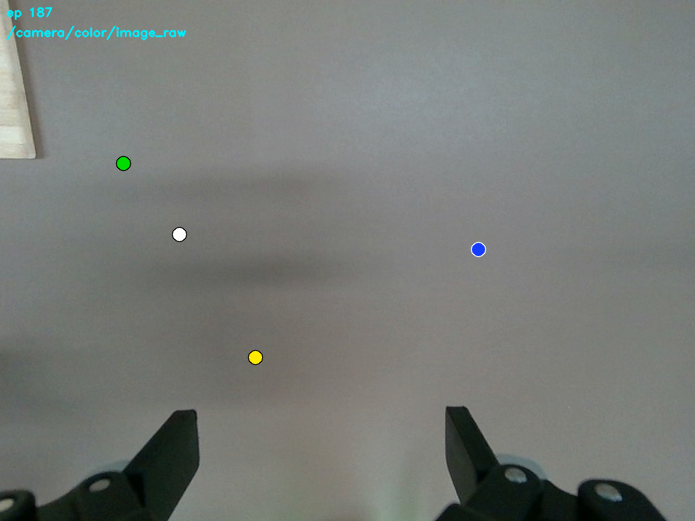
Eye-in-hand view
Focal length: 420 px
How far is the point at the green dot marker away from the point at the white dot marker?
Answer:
10.6 centimetres
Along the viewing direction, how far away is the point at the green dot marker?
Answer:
50.3 centimetres
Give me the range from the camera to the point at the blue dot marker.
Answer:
53.1 centimetres
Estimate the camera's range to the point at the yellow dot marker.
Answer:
57.4 centimetres
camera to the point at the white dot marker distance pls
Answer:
52.7 centimetres
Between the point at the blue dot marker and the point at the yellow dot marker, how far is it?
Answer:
32.9 centimetres
